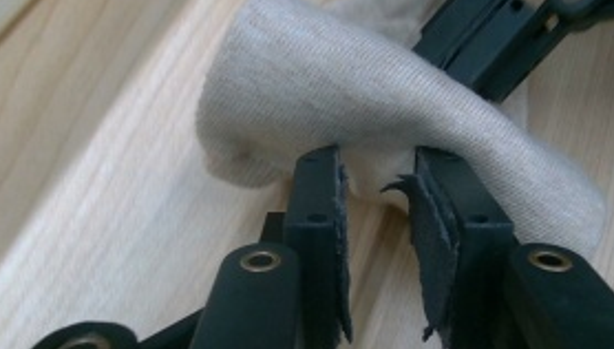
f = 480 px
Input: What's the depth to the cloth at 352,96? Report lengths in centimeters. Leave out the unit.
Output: 8.7
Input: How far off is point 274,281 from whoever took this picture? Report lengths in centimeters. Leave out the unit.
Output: 6.6
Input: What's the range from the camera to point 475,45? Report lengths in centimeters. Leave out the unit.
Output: 11.2
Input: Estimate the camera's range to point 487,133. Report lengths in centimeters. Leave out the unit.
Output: 8.5
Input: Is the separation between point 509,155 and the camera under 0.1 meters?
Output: Yep.
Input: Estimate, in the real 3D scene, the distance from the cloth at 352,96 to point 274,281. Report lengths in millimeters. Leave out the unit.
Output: 38
